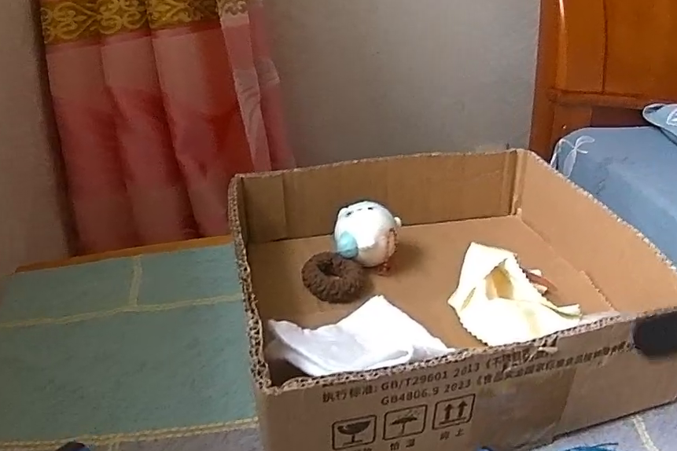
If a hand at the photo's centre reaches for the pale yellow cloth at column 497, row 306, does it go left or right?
right
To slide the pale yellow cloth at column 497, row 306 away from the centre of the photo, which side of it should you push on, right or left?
left
